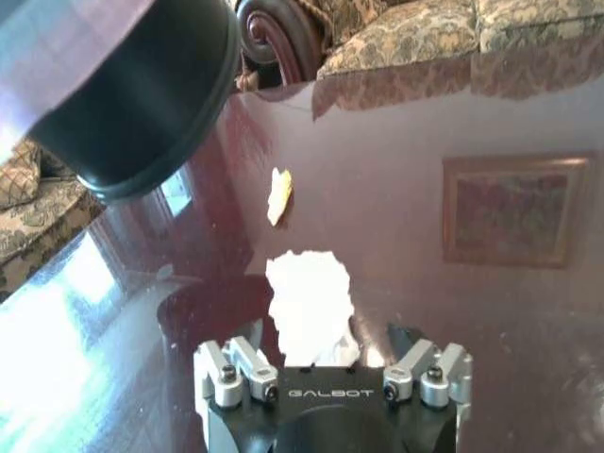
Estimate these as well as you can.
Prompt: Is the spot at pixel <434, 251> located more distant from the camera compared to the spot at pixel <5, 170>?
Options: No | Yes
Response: No

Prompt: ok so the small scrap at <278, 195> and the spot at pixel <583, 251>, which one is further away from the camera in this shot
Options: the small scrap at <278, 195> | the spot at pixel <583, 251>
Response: the small scrap at <278, 195>

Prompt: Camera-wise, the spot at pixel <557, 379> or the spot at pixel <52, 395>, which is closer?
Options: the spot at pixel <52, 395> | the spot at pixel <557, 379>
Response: the spot at pixel <557, 379>

